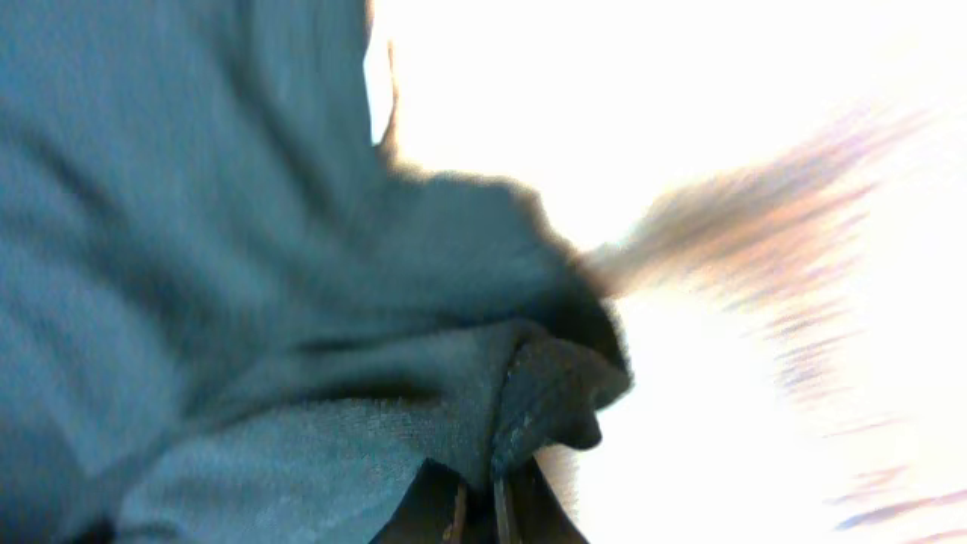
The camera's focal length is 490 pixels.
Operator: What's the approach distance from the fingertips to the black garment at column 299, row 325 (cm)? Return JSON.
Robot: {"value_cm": 6.7}
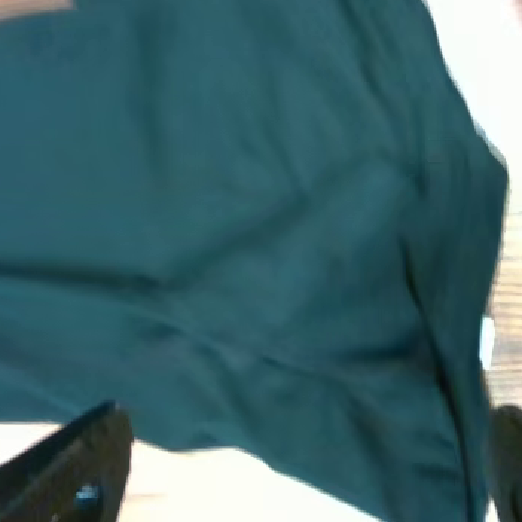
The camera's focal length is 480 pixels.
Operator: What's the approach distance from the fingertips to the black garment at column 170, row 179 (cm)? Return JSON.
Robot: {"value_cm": 23.4}
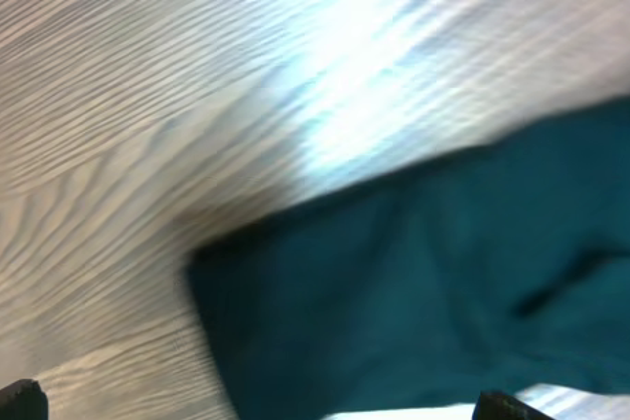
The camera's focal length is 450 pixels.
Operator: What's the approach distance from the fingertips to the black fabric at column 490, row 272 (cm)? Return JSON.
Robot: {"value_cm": 19.4}
